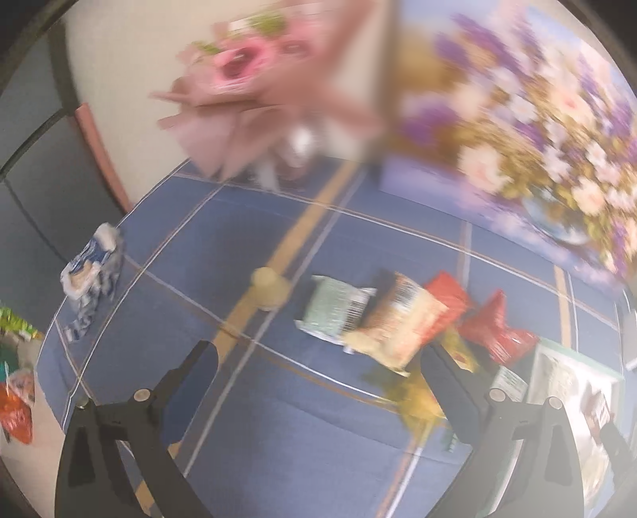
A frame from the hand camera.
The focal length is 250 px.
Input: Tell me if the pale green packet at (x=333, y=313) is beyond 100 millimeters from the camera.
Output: yep
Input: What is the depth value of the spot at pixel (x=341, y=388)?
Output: around 219 millimeters
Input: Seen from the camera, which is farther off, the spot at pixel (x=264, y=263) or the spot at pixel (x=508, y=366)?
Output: the spot at pixel (x=264, y=263)
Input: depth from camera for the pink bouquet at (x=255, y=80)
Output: around 183 millimeters
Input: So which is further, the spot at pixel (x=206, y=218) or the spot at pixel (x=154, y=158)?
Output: the spot at pixel (x=154, y=158)
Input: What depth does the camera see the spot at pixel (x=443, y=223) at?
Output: around 338 millimeters
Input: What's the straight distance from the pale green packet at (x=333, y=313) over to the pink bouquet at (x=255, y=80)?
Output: around 252 millimeters
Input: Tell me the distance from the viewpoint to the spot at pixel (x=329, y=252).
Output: around 316 millimeters
